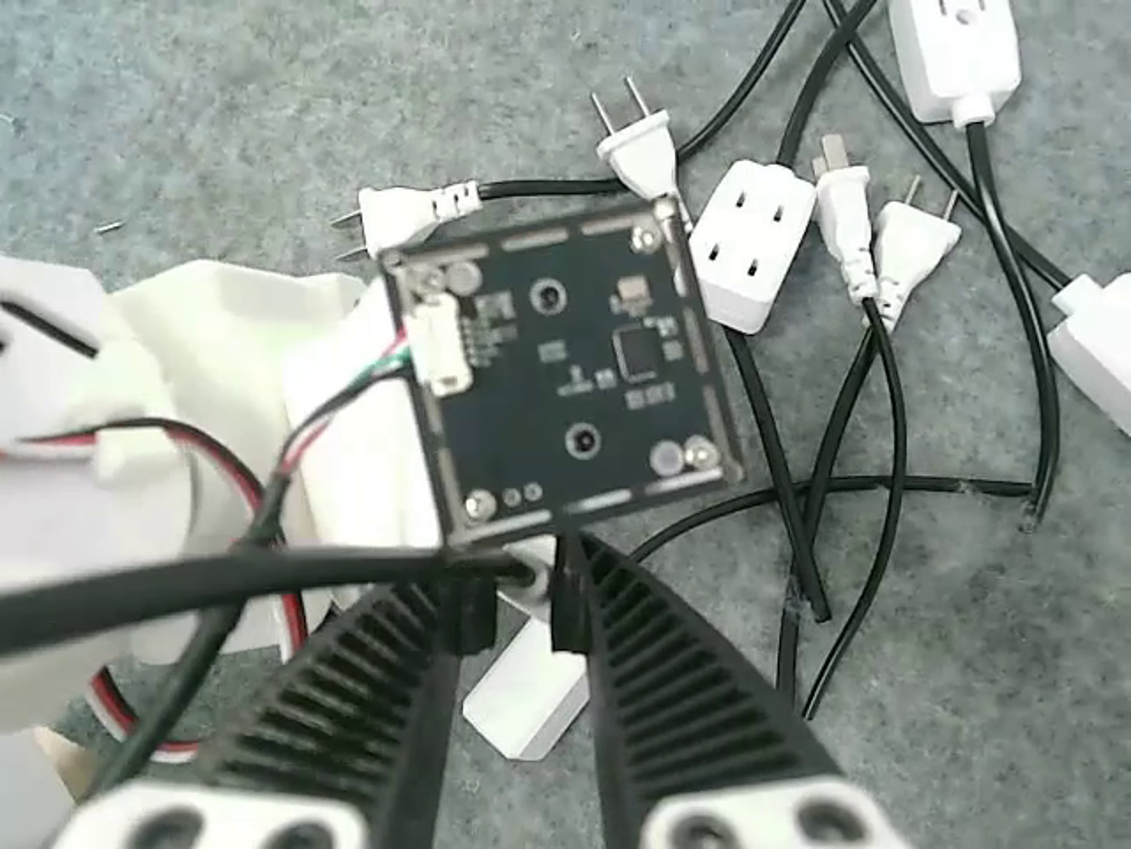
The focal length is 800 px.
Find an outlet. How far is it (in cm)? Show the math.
Location: (748, 234)
Endpoints: (699, 221), (791, 263)
Span in pixels = √((791 - 699)² + (263 - 221)²) = 101 px
Physical span ≈ 3.0 cm
Depth = focal length · physical span / span in pixels = 800 · 3.0 / 101 = 23.8 cm
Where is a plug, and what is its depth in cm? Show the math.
Location: (916, 239)
Endpoints: (876, 227), (935, 270)
Span in pixels = √((935 - 876)² + (270 - 227)²) = 73 px
Physical span ≈ 2.2 cm
Depth = focal length · physical span / span in pixels = 800 · 2.2 / 73 = 24.1 cm
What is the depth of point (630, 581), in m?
0.12
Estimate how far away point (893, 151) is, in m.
0.26
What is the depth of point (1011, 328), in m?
0.25
